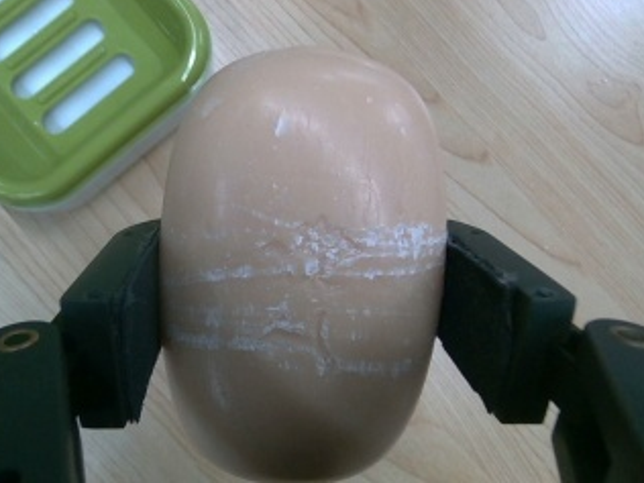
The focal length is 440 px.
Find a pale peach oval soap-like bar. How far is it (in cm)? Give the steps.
Location: (304, 235)
Opposite edges: (162, 264), (443, 264)
Size in pixels = 443 - 162 = 281 px
Actual size ~ 5.4 cm
Depth = focal length * actual size / size in pixels = 440 * 5.4 / 281 = 8.5 cm
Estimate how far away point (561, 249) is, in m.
0.19
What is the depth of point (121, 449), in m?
0.18
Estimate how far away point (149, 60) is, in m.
0.17
